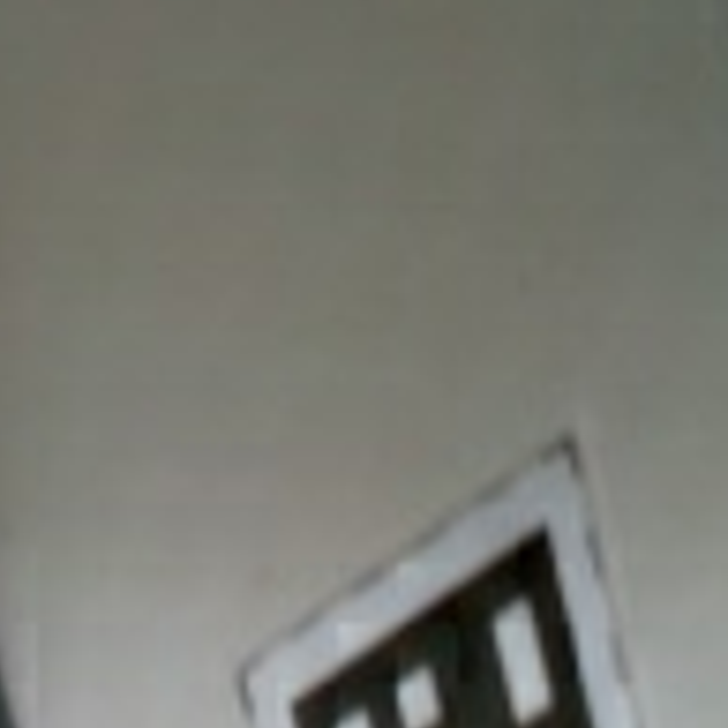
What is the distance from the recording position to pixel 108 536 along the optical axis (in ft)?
0.272

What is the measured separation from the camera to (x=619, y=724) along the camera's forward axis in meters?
0.086

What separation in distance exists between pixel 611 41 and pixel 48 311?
0.039 m

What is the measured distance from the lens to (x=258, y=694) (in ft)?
0.279

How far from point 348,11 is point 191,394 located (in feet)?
0.060

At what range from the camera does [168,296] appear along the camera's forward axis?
3.18 inches

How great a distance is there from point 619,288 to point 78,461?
0.038 meters

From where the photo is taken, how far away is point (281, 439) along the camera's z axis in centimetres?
8.3

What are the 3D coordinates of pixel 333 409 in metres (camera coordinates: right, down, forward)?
(-0.002, 0.002, 0.082)

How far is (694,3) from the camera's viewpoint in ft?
0.261

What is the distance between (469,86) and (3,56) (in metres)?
0.031

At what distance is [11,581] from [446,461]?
31 millimetres

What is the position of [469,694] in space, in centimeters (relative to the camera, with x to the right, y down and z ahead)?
(0.8, 1.3, 8.6)

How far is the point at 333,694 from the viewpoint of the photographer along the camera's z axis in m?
0.085

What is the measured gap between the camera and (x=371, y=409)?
8.3 cm

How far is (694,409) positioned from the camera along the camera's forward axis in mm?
83

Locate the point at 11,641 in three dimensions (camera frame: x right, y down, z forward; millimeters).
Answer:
(-25, 11, 83)
